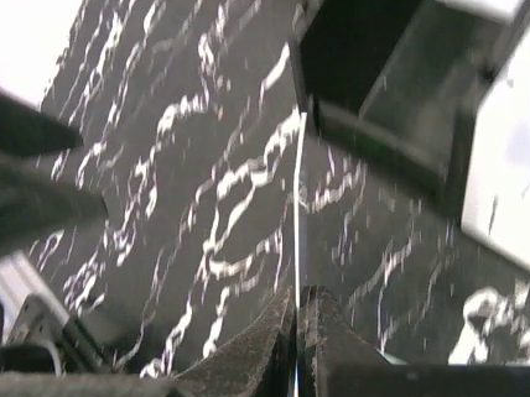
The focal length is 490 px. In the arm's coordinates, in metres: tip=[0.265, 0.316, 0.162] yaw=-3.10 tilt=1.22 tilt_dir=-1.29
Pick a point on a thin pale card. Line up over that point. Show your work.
Thin pale card: at (299, 204)
Spot straight below the gripper: (450, 327)
Gap right in the image: about -0.098 m
Gap up in the image: about 0.089 m
Image right, in the arm's axes = (cos(yaw), sin(yaw)) = (cos(-3.10), sin(-3.10)) = (-0.999, -0.042)
Image up, in the arm's axes = (-sin(yaw), cos(yaw)) = (0.042, -0.999)
Move = gap right * image right + gap up * image up = -0.098 * (-0.999, -0.042) + 0.089 * (0.042, -0.999) = (0.102, -0.085) m
Goal = tip + move = (0.265, 0.316) + (0.102, -0.085) = (0.367, 0.231) m
Distance to move = sqrt(0.102^2 + (-0.085)^2) = 0.133 m
Already lined up (within 0.02 m)? 0.133 >= 0.02, so no
